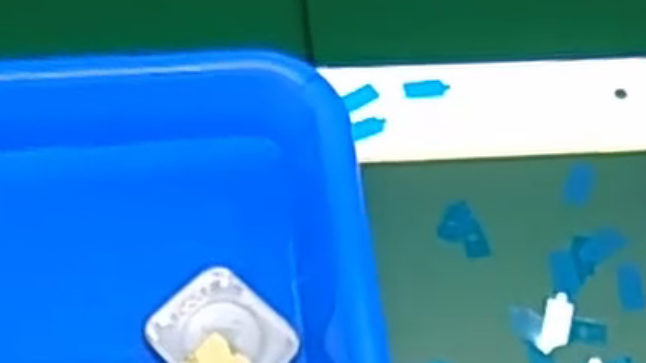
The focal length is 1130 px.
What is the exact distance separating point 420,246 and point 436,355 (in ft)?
0.122

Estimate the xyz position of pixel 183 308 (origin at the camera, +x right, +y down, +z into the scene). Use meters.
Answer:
(-0.042, 0.038, 0.342)

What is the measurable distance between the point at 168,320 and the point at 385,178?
89mm

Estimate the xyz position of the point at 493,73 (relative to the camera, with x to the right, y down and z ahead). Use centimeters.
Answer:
(6.2, -4.0, 41.0)

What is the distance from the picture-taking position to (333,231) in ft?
1.105

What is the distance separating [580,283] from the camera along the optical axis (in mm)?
363

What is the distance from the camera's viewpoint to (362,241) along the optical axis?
33.6 centimetres

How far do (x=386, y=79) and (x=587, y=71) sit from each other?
0.248 feet

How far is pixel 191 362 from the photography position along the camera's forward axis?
0.333 meters

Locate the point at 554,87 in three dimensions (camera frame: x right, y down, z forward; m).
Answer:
(0.085, -0.034, 0.410)

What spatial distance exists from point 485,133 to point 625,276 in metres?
0.069

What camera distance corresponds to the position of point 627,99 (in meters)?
0.406

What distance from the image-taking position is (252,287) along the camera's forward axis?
1.154ft

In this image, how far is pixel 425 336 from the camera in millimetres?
354

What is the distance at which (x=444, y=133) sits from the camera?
39.3 cm

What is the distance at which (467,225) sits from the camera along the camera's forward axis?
37.2 cm

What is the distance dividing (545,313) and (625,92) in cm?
9.8
